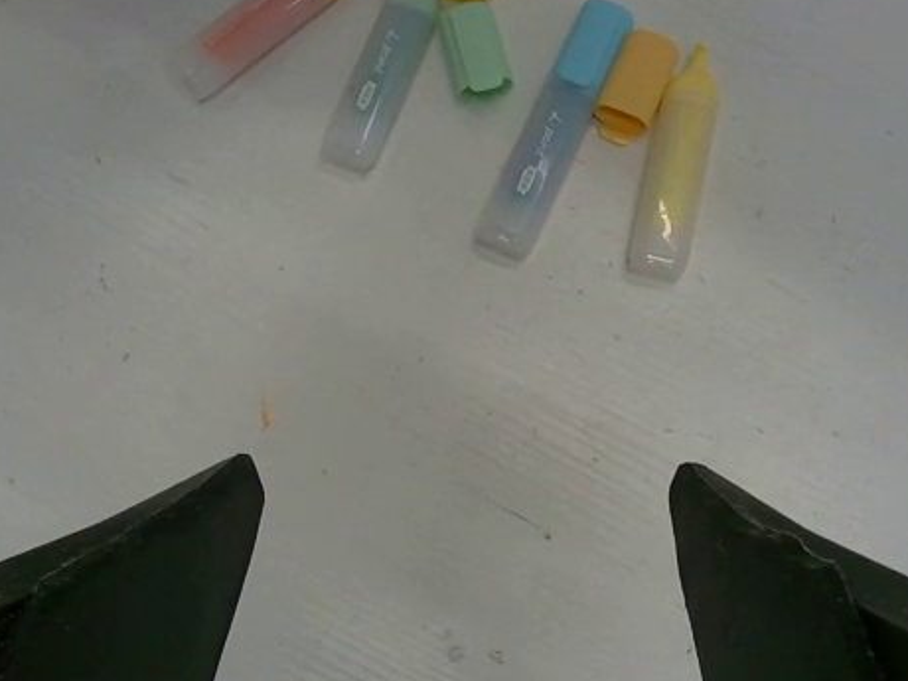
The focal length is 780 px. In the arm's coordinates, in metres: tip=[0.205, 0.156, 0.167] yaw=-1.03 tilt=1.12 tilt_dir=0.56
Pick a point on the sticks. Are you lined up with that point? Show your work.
Sticks: pixel (553, 127)
Going straight down, the gripper lands at: (494, 526)
Error right in the picture ≈ 0.024 m
Error up in the picture ≈ 0.160 m
Picture right, in the arm's axes = (cos(yaw), sin(yaw)) = (cos(-1.03), sin(-1.03)) = (0.515, -0.857)
Picture up, in the arm's axes = (-sin(yaw), cos(yaw)) = (0.857, 0.515)
Move = error right × picture right + error up × picture up = 0.024 × (0.515, -0.857) + 0.160 × (0.857, 0.515) = (0.149, 0.062) m
New position = tip + move = (0.205, 0.156) + (0.149, 0.062) = (0.354, 0.218) m
Length of the move = √(0.149² + 0.062²) = 0.161 m
Lined up (within 0.02 m)? 0.161 ≥ 0.02, so no
